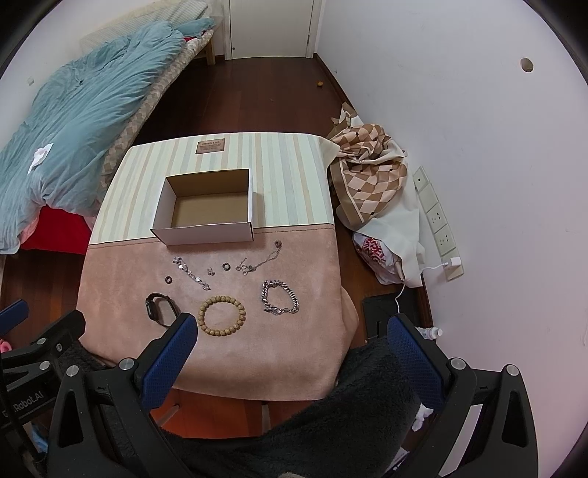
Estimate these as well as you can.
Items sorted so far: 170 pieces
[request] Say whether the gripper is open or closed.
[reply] wide open
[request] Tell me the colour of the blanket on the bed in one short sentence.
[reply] The blanket on the bed is blue.
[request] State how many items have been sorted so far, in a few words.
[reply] 170 pieces
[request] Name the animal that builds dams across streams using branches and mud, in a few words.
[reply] the beaver
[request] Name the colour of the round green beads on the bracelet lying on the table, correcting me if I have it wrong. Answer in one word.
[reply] Tan
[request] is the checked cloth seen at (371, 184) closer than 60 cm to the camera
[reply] No
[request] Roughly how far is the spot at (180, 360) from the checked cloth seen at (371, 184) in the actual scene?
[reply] Approximately 87.1 cm.
